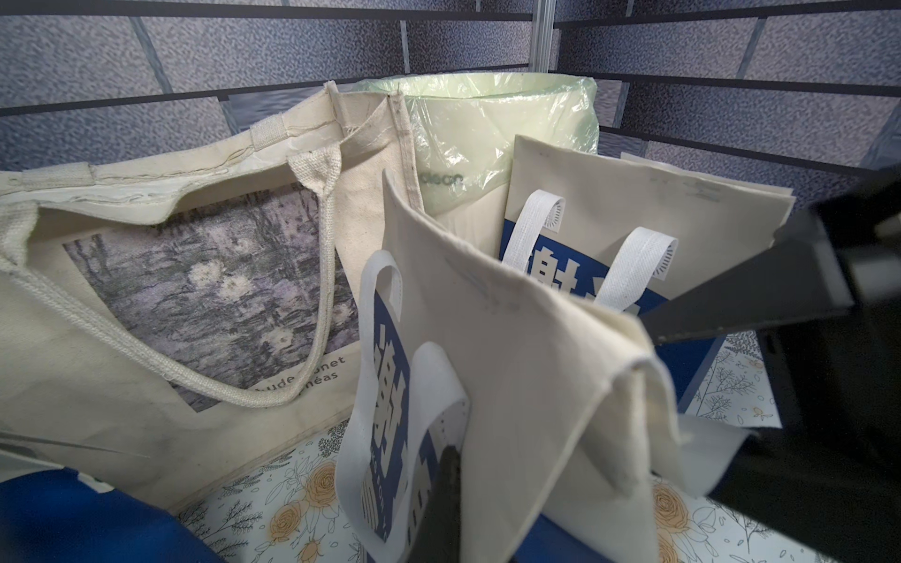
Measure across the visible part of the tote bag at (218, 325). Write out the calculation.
True size ≈ 31.1 cm
Opposite edges: (171, 153), (256, 462)
Size in the image = √((256 − 171)² + (462 − 153)²) = 320 px
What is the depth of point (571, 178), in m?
0.252
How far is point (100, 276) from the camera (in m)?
0.220
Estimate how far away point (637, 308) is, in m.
0.236
